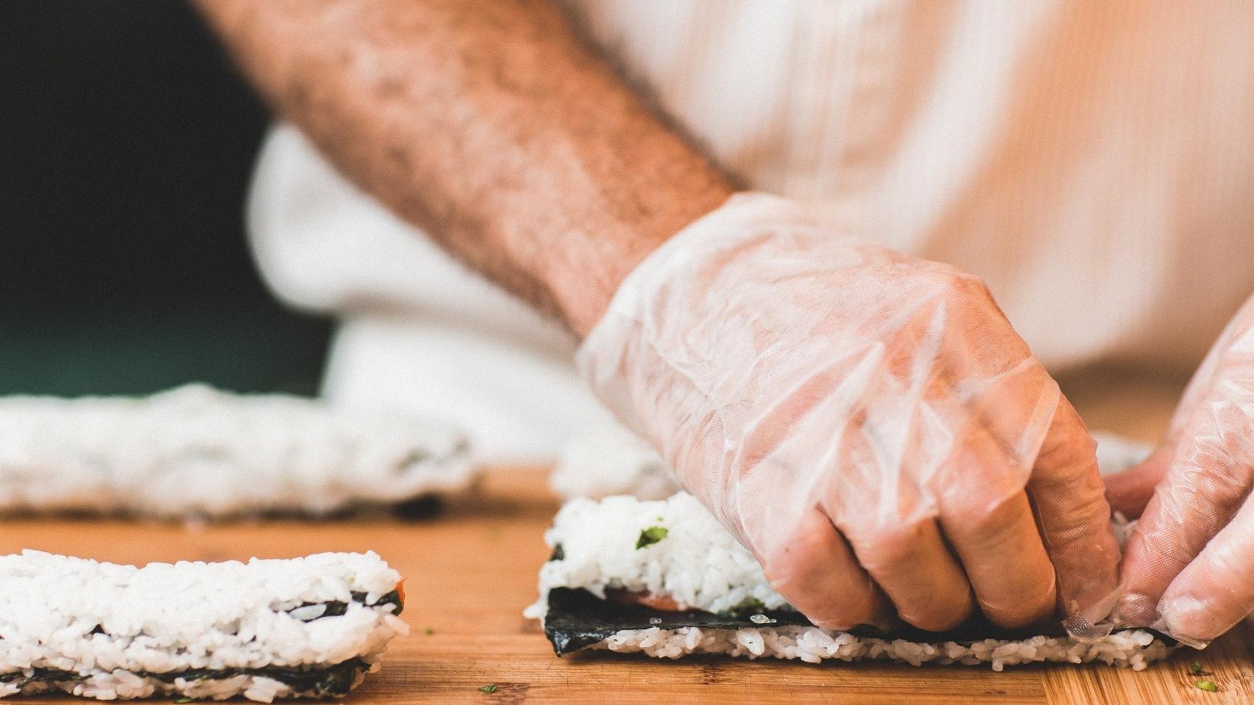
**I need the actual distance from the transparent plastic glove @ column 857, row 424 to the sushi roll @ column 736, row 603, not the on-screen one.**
Approx. 76 mm.

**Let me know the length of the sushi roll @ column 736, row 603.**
Approx. 185 mm.

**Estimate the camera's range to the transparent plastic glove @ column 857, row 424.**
Approx. 464 mm.

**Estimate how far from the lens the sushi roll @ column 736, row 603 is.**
Approx. 508 mm.

